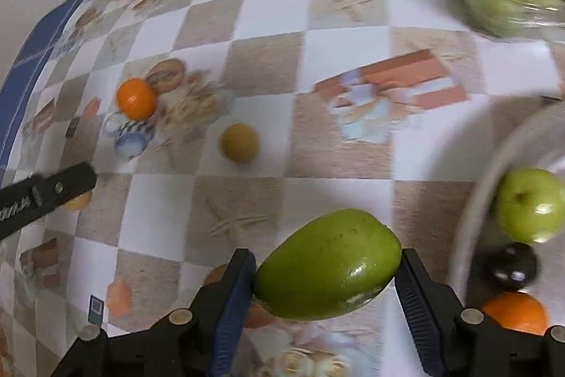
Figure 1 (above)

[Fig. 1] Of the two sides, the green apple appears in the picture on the right.
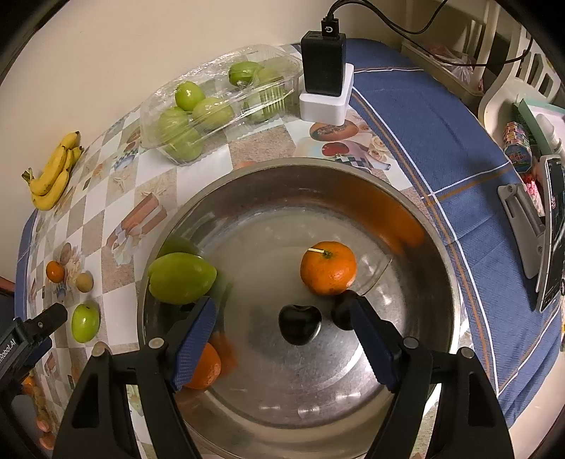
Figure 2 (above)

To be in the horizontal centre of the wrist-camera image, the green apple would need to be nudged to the right.
